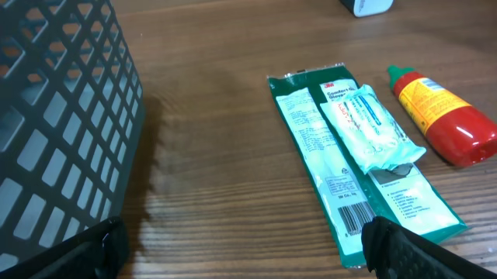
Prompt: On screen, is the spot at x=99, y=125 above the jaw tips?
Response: Yes.

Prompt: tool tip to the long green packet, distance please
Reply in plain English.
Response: About 25.1 centimetres from the long green packet.

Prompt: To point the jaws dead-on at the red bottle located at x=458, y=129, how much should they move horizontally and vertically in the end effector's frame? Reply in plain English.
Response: You'd move 23.7 centimetres to the right and 4.0 centimetres down.

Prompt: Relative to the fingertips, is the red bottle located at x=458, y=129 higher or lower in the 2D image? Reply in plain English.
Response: In the 2D image, the red bottle located at x=458, y=129 appears higher than the fingertips.

